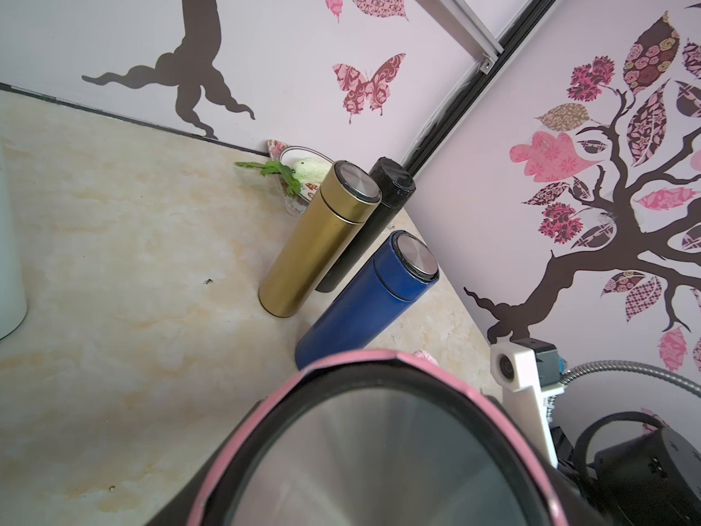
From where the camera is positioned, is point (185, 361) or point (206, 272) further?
point (206, 272)

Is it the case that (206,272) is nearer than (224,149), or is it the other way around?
(206,272)

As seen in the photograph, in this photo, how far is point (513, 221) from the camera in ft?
2.335

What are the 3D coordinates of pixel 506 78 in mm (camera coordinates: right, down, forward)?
(406, -448, 720)

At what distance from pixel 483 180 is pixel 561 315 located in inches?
14.39

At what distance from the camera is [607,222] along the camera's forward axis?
570 millimetres

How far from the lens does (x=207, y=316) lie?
1.227 feet

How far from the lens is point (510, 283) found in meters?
0.721

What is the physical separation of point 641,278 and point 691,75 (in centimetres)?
35.2

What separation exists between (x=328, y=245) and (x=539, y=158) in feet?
2.028

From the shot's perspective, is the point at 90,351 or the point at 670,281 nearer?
the point at 90,351

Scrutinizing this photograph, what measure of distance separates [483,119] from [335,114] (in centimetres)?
40.7

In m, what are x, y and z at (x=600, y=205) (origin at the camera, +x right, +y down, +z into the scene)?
(0.529, -0.113, 0.579)

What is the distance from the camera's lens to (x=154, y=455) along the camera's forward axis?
27.9 centimetres

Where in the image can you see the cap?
[369, 455]

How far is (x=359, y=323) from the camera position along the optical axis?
1.030ft

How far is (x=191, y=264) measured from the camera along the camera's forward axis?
40.2 centimetres

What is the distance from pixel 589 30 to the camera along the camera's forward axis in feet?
1.922
